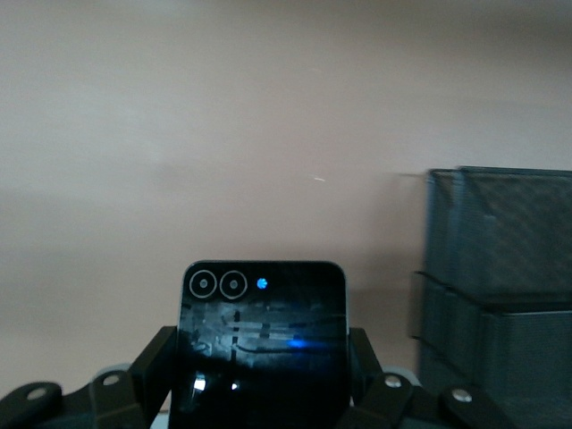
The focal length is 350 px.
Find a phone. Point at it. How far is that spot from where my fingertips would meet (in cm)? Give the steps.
Where the fingertips would meet: pixel (265, 341), depth ≈ 16.4 cm
Phone: pixel (263, 362), depth ≈ 14.1 cm
Ahead = object depth - fingertip depth = 14.1 - 16.4 = -2.3 cm
Right of the fingertips ≈ 0.1 cm
Down from the fingertips ≈ 0.0 cm
Straight-line distance = √(ahead² + right² + down²) = √((-2.3)² + 0.1² + 0.0²) = 2.3 cm
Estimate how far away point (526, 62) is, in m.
0.46
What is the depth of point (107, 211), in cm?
40.1
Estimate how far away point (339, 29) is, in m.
0.42
